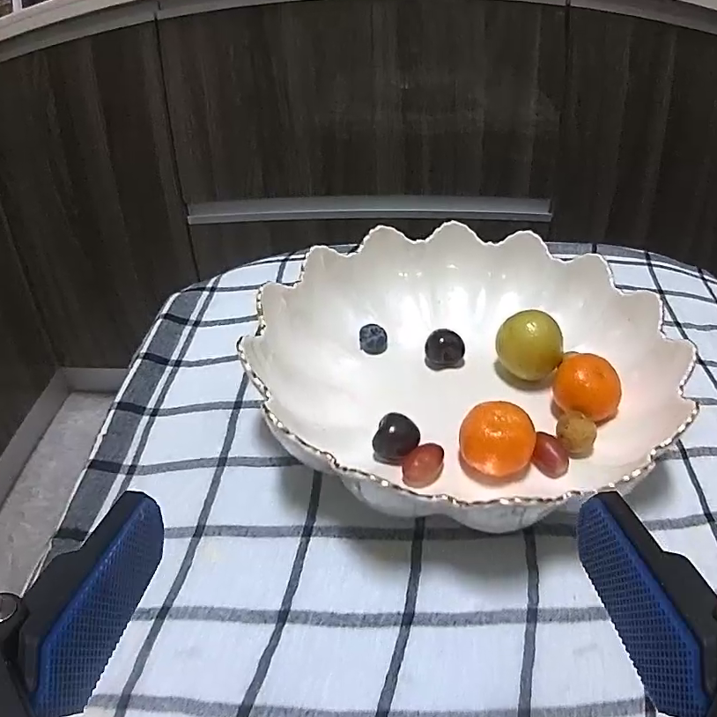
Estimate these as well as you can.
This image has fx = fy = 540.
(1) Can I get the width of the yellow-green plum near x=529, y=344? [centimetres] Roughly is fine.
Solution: 5 centimetres
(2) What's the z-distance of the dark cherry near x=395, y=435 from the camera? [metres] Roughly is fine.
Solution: 0.31 metres
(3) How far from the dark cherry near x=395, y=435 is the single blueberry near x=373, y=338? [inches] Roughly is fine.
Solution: 4 inches
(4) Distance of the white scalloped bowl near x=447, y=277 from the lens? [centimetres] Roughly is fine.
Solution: 44 centimetres
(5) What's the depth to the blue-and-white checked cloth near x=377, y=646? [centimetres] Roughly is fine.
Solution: 23 centimetres
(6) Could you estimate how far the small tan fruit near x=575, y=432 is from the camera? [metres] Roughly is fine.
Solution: 0.31 metres
